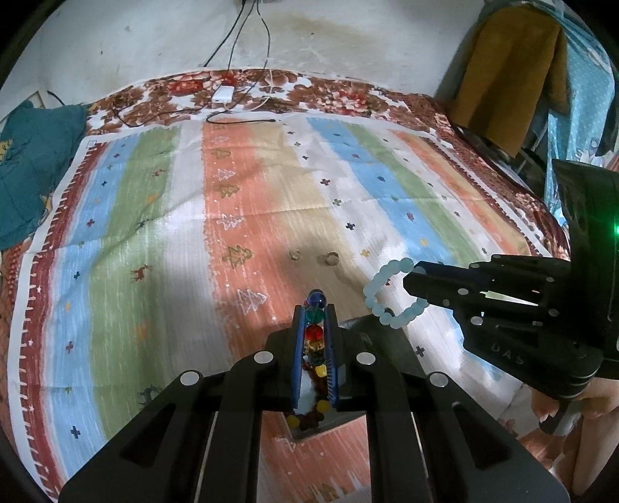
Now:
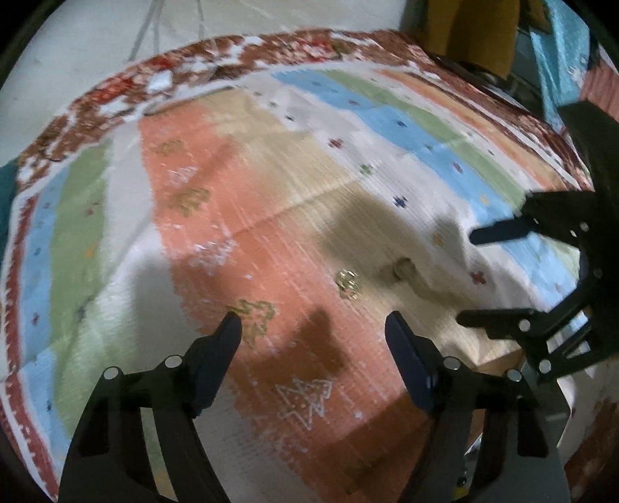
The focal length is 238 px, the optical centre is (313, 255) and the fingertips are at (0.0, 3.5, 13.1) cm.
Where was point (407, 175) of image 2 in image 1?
[363, 211]
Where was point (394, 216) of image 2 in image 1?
[341, 232]
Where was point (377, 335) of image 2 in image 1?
[301, 285]
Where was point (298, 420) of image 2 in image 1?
[241, 308]
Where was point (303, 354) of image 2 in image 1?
[257, 279]
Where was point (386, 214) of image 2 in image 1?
[336, 230]
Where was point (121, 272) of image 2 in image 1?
[174, 213]
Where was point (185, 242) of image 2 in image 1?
[217, 210]
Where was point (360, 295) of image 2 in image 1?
[300, 264]
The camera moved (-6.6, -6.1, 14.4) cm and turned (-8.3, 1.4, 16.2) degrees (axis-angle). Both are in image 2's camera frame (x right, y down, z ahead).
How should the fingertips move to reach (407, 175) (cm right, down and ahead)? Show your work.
In image 1: (363, 211)
Lens distortion: too large to triangulate
Depth by eye ~ 26.2 cm
Right of the camera ~ 11.4 cm
Down from the camera ~ -9.7 cm
Offset = (right, down, depth) - fingertips = (11.4, -9.7, 26.2) - (0.0, 3.5, 13.1) = (11.4, -13.2, 13.1) cm
Between the fingers? no
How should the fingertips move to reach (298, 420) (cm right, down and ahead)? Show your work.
In image 1: (241, 308)
Lens distortion: too large to triangulate
Depth by eye ~ 13.0 cm
Right of the camera ~ -1.0 cm
Down from the camera ~ 10.9 cm
Offset = (right, down, depth) - fingertips = (-1.0, 10.9, 13.0) - (0.0, 3.5, 13.1) = (-1.0, 7.4, -0.1) cm
Between the fingers? no
